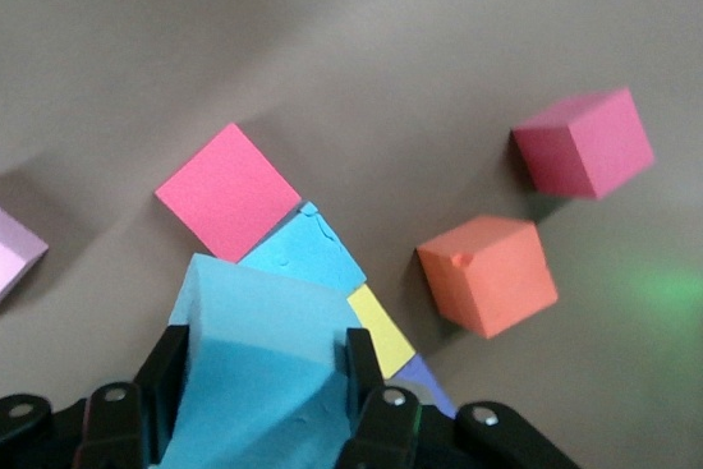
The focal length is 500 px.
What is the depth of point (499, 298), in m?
0.33
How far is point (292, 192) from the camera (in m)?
0.29
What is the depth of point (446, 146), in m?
0.38
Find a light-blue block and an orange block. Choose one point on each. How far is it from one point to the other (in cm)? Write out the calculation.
Light-blue block: at (303, 249), depth: about 29.1 cm
Orange block: at (488, 275), depth: about 32.9 cm
Difference across the image: about 12.6 cm
Depth difference = 32.9 - 29.1 = 3.8 cm
Distance = sqrt(difference across the image^2 + depth difference^2) = sqrt(12.6^2 + 3.8^2) = 13.2 cm
